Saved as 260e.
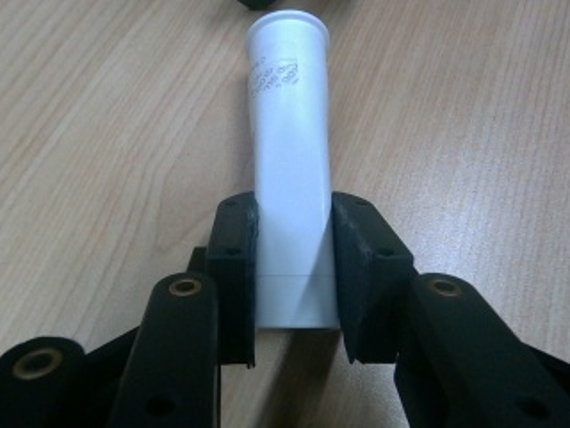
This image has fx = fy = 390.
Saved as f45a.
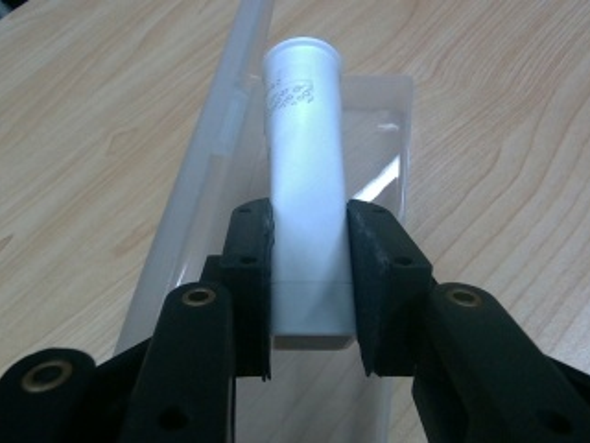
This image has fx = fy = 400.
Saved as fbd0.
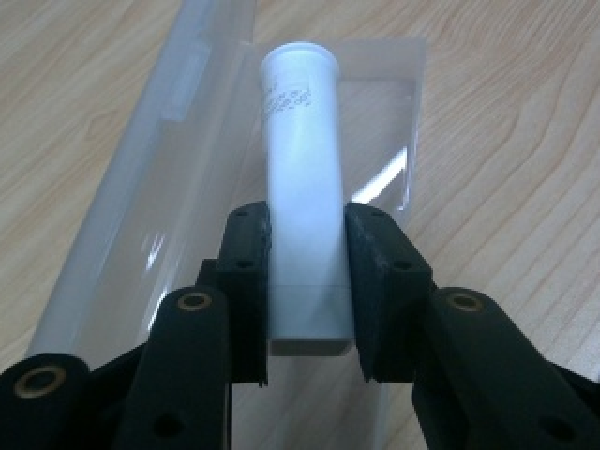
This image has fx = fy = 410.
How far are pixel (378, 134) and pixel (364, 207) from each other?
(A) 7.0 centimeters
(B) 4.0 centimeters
(A)
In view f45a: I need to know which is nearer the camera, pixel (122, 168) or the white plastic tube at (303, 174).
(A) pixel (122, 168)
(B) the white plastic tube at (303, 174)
(B)
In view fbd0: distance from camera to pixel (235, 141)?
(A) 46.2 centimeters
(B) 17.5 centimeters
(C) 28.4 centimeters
(B)
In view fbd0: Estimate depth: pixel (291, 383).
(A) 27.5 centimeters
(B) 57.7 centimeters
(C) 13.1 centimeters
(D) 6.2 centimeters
(C)
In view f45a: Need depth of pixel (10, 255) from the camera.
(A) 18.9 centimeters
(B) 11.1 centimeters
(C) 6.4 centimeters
(A)
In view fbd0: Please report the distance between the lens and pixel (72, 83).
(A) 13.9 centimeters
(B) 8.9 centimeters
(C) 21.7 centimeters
(C)
